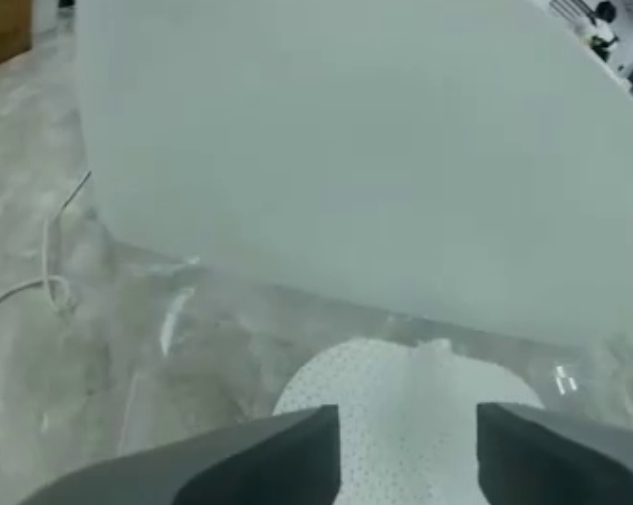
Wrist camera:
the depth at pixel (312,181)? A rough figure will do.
47 centimetres
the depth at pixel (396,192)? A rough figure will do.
46 centimetres
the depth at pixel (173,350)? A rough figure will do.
48 centimetres
